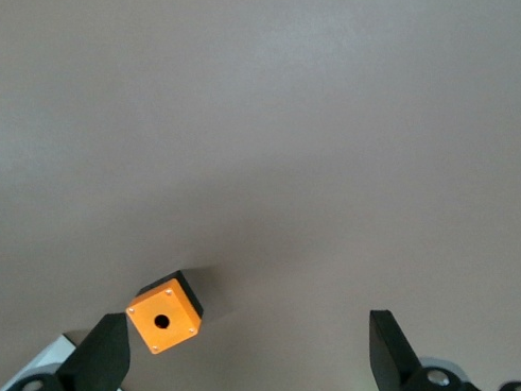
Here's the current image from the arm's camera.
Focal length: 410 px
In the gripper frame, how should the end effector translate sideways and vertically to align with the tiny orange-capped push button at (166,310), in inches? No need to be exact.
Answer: 5 left and 7 down
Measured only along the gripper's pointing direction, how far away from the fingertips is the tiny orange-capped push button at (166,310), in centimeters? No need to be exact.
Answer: 38
